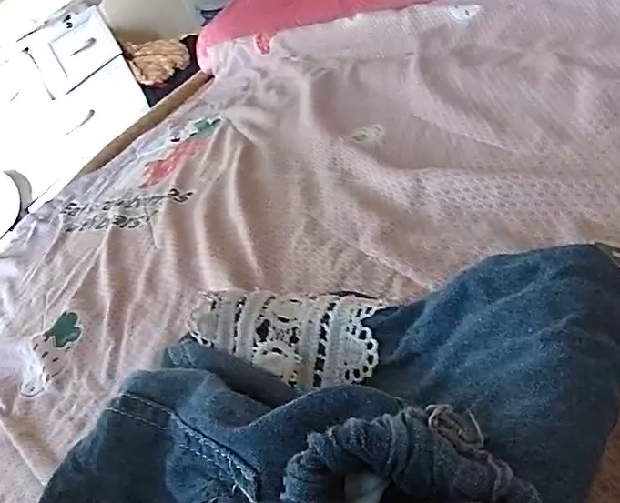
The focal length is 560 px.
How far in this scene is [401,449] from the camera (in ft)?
0.264

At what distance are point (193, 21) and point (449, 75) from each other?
2205mm

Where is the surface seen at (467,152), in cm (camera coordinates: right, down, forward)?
(8.4, -5.7, 29.8)

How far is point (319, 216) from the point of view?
316 millimetres

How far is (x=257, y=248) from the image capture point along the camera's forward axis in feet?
1.041

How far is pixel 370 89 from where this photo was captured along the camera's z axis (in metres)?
0.443

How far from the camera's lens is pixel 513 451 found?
96 millimetres

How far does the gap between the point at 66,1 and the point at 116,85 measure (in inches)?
12.90

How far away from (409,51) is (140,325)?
0.327m

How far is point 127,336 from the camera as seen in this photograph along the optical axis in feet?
1.057

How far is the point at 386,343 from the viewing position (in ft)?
0.522

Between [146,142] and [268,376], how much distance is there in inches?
23.87

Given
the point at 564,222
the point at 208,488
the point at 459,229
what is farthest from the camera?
the point at 459,229

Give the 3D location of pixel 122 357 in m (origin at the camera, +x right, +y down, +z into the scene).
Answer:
(-0.111, 0.057, 0.309)

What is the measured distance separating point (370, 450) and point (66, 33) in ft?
5.682

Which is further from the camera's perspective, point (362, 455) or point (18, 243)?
point (18, 243)

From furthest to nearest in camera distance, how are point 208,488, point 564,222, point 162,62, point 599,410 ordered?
point 162,62 > point 564,222 > point 208,488 > point 599,410

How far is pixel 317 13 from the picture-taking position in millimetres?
676

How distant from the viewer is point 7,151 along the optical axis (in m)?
1.386

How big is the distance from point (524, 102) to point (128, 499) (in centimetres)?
29.7

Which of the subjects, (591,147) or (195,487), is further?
(591,147)

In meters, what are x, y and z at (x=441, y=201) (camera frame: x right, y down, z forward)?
(0.064, -0.026, 0.271)

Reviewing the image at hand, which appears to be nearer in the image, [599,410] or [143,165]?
[599,410]
